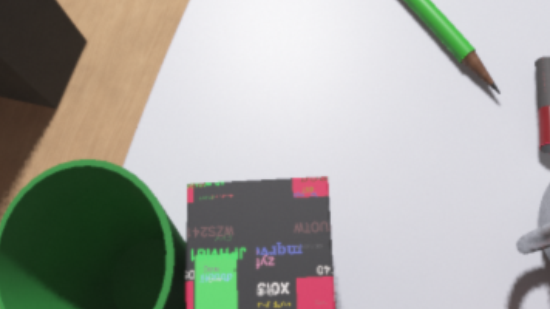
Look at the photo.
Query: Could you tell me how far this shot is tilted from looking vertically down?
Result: ~20°
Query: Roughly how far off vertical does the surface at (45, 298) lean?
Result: ~7°
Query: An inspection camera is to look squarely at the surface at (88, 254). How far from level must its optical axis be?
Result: ~7°
